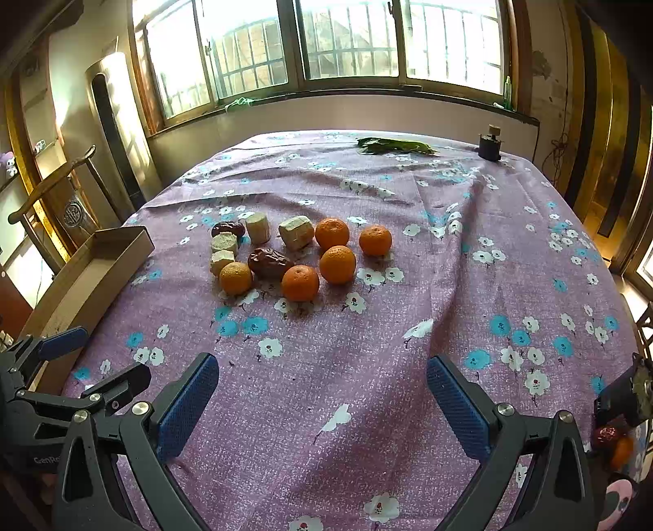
- sensor-to-point x=117, y=266 distance: 24.4 centimetres.
- camera-nearest of point x=377, y=156 and point x=451, y=100: Point x=377, y=156.
- point x=375, y=111 camera distance: 106.4 centimetres.
- depth margin point x=302, y=153 over point x=352, y=441: 41.0 centimetres.
